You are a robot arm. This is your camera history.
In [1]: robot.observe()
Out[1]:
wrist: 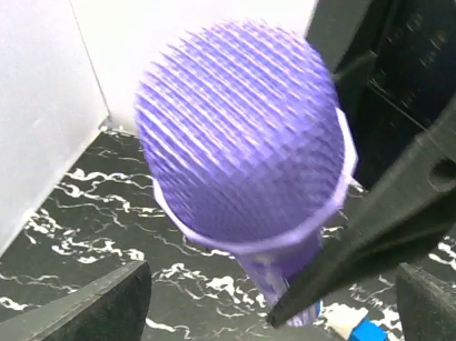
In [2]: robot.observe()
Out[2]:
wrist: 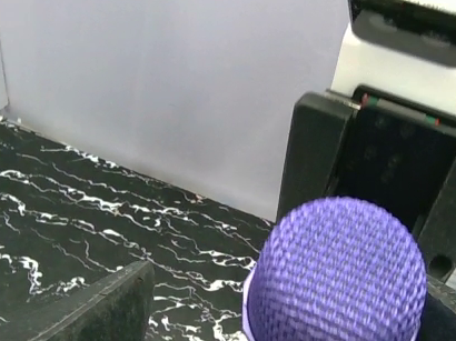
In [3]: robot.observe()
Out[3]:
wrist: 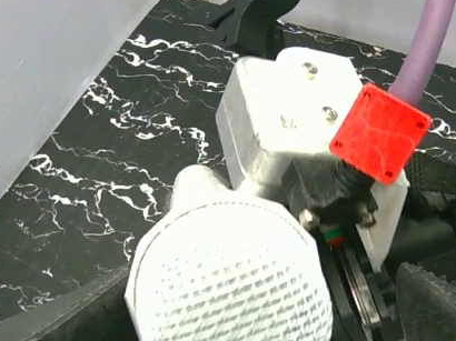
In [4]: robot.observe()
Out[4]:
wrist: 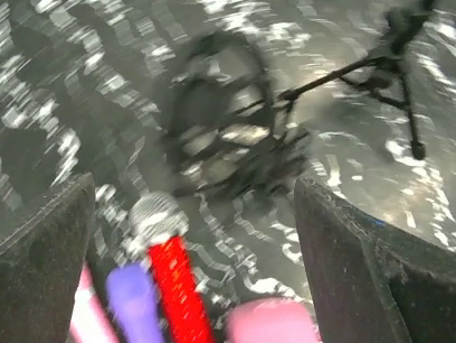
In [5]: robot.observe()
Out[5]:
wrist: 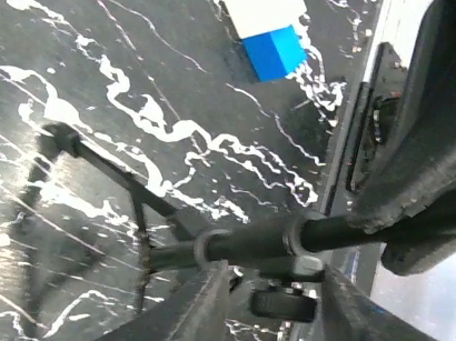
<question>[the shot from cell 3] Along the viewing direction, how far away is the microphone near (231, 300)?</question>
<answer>I'd estimate 9.0 centimetres.</answer>
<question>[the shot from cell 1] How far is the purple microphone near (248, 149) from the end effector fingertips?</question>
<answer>7.5 centimetres in a straight line.</answer>
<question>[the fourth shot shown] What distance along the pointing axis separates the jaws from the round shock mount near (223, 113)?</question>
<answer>Approx. 26.6 centimetres.</answer>
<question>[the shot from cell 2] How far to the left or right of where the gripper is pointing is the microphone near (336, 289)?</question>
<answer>Just about 1.5 centimetres right.</answer>
